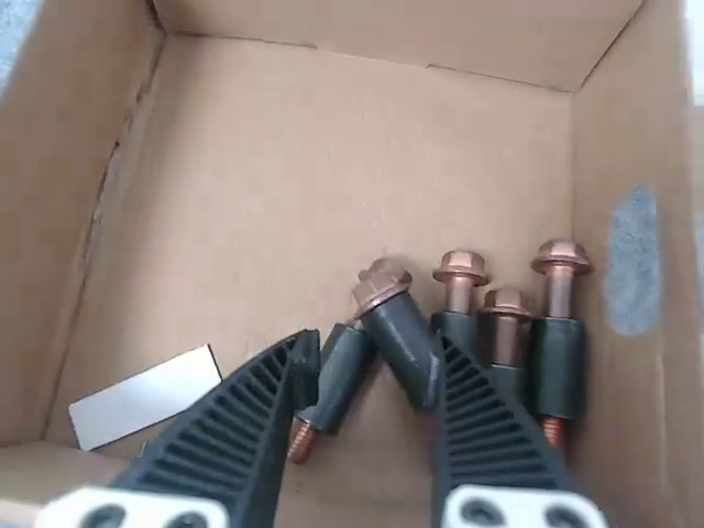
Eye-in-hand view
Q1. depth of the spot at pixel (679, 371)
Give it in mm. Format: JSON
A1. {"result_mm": 135}

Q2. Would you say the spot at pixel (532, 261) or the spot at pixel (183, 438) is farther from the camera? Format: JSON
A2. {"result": "spot at pixel (532, 261)"}

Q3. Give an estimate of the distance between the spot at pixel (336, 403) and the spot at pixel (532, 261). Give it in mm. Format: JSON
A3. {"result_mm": 90}

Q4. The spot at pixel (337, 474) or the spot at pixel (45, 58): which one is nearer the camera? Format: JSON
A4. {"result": "spot at pixel (45, 58)"}

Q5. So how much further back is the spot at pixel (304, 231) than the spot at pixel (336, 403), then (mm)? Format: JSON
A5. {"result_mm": 28}

